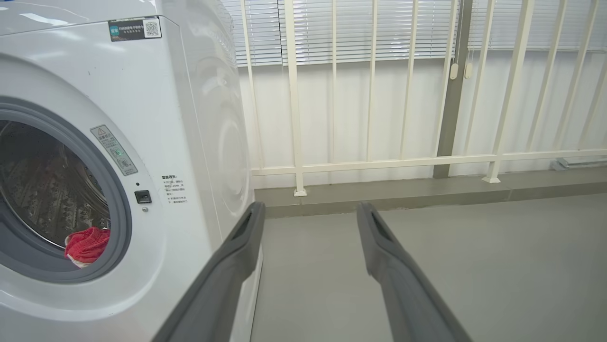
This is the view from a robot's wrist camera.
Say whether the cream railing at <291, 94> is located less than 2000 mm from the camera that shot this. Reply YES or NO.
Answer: YES
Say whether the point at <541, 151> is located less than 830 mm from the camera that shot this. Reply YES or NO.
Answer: NO
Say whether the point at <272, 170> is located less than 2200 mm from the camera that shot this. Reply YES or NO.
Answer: YES
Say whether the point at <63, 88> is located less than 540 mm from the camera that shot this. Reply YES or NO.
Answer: YES
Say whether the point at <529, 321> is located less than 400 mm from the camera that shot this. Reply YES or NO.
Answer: NO
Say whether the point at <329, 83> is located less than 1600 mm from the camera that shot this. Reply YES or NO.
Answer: YES
